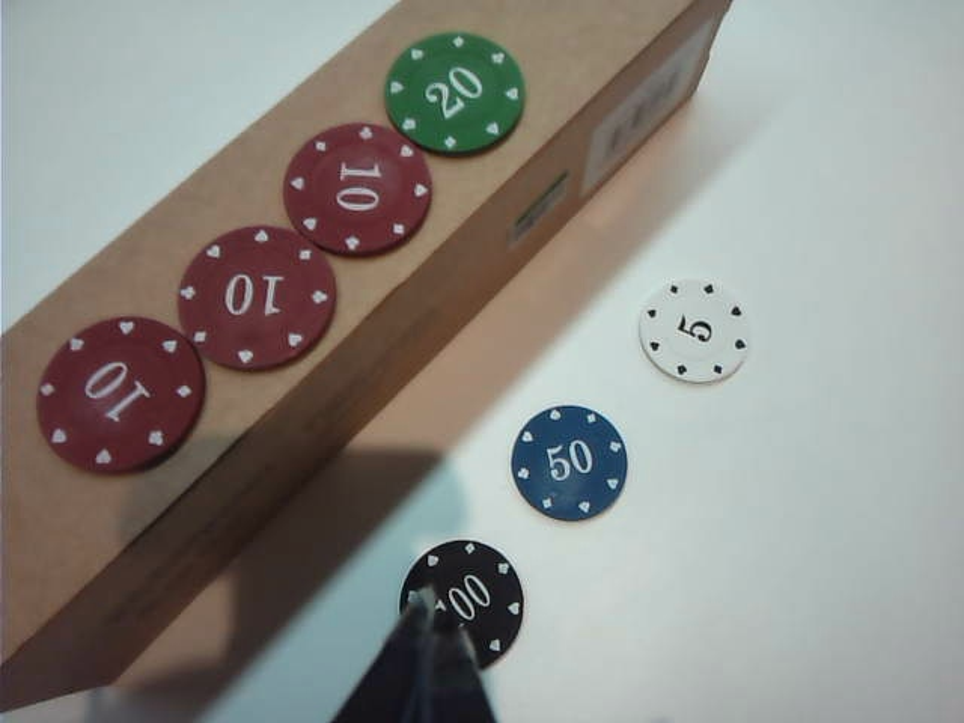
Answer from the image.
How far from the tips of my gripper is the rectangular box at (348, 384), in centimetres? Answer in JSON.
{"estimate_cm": 10.8}
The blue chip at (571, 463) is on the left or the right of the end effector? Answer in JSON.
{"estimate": "right"}
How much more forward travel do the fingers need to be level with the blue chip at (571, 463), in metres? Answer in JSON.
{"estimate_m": 0.118}
